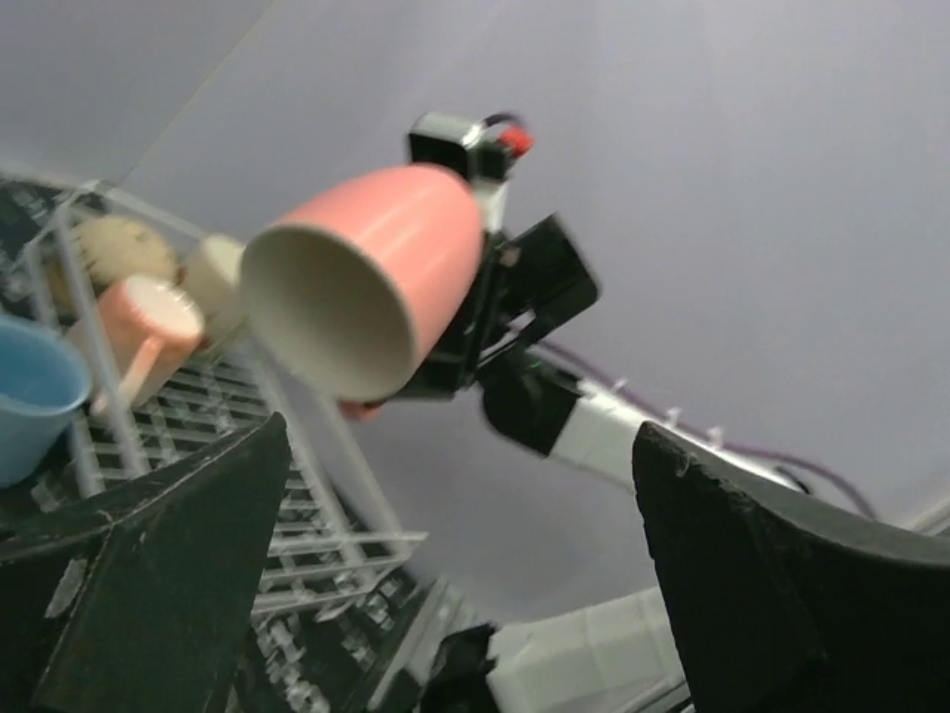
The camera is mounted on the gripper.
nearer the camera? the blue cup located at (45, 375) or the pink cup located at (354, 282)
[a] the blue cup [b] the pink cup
[b] the pink cup
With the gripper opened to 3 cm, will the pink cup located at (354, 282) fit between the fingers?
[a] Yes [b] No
[b] No
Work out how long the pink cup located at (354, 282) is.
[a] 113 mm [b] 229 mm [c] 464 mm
[a] 113 mm
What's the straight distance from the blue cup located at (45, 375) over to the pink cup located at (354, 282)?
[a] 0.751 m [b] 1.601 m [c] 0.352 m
[c] 0.352 m
